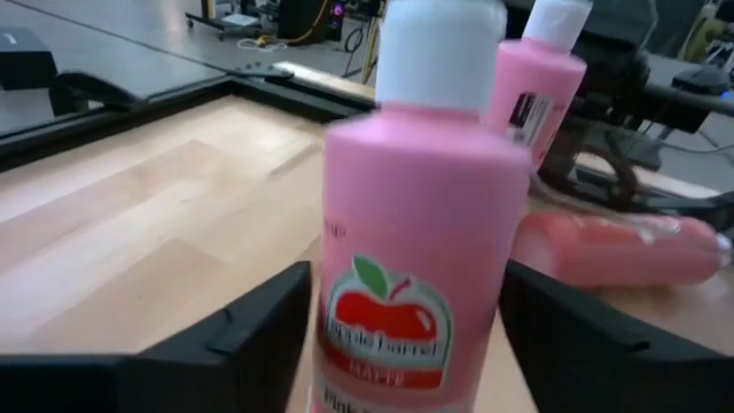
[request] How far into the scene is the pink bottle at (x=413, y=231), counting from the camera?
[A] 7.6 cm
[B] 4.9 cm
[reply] [A]
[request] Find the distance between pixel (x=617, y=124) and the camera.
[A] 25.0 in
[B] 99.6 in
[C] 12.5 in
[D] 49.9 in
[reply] [C]
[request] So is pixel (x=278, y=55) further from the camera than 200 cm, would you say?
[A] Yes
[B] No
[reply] [A]
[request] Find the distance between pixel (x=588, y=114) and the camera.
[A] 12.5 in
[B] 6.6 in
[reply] [A]
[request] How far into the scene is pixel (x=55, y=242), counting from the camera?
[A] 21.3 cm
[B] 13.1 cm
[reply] [A]
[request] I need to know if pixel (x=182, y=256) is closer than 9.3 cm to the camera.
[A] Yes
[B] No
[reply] [B]
